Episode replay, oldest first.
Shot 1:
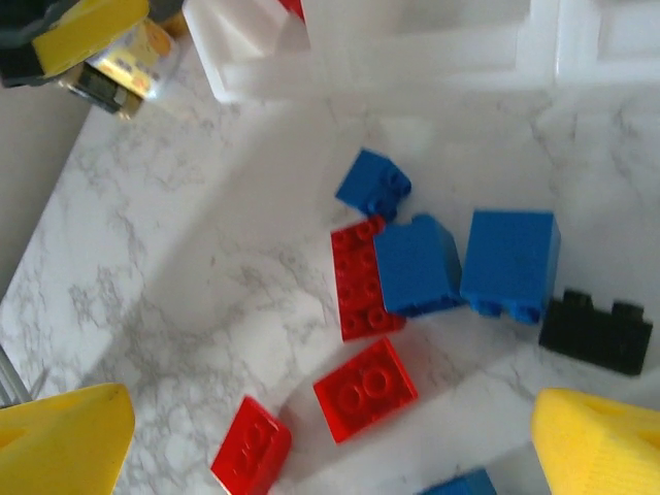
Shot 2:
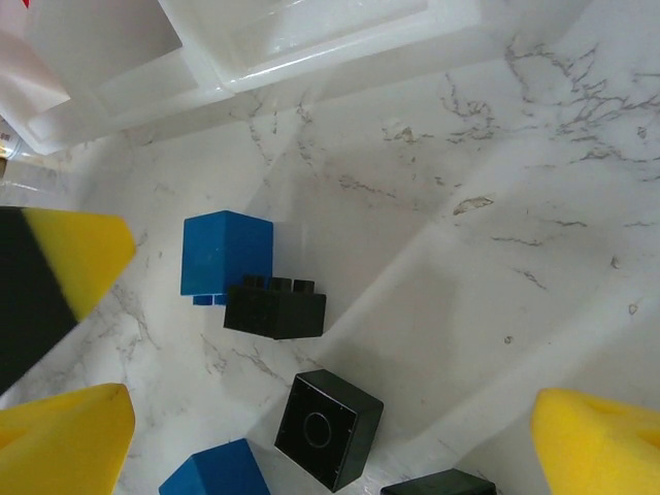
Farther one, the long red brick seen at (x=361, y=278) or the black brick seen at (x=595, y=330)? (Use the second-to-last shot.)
the long red brick
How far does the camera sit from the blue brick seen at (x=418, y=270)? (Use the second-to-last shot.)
about 7.3 in
